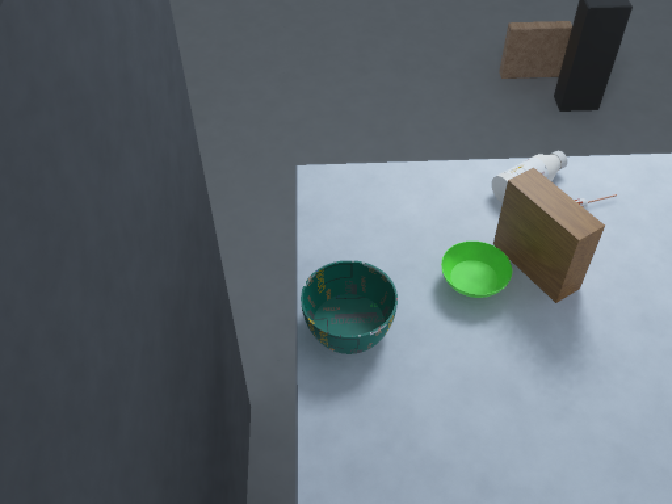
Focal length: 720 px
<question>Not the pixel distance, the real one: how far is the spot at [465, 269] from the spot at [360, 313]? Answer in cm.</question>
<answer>17.0 cm</answer>
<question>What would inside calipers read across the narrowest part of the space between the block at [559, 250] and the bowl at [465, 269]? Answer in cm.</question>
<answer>2.2 cm</answer>
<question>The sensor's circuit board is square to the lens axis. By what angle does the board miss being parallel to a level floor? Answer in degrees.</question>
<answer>41°</answer>
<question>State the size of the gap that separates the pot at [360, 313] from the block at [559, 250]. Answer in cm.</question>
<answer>19.9 cm</answer>
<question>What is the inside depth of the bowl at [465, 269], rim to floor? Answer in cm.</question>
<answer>2.5 cm</answer>
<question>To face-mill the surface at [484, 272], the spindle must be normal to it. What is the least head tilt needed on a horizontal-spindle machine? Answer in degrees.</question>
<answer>89°</answer>
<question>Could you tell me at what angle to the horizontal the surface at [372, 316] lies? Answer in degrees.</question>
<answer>0°</answer>
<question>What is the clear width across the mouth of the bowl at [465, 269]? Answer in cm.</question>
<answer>9.7 cm</answer>
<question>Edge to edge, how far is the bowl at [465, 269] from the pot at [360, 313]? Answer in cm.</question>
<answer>8.3 cm</answer>
